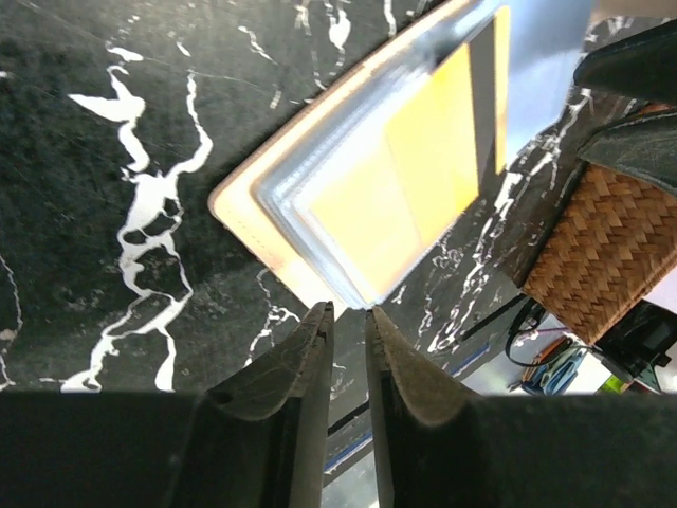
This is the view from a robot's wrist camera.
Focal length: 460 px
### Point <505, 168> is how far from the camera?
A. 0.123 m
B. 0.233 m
B. 0.233 m

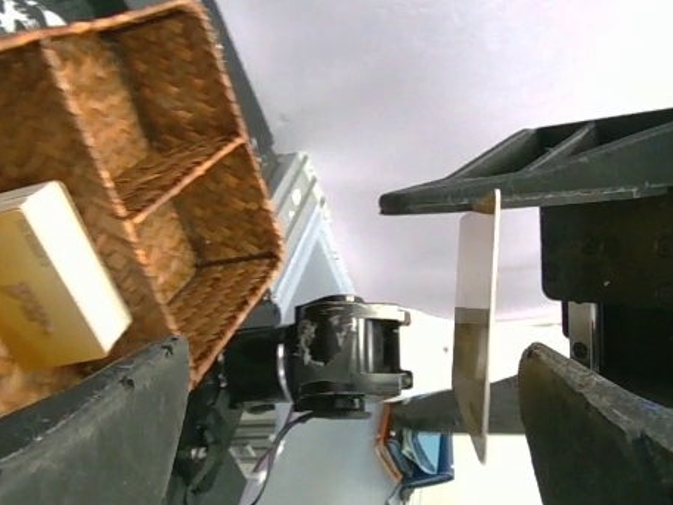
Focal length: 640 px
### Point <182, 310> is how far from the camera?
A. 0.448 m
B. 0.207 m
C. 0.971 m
A. 0.448 m

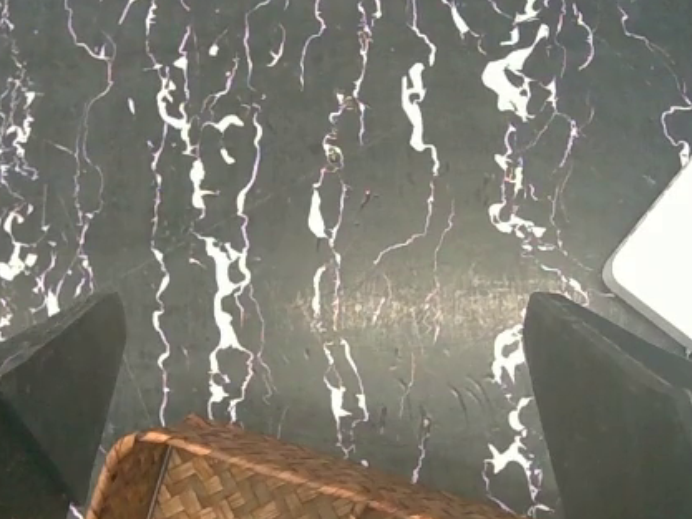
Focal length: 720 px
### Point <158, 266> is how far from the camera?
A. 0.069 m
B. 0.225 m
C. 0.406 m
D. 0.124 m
C. 0.406 m

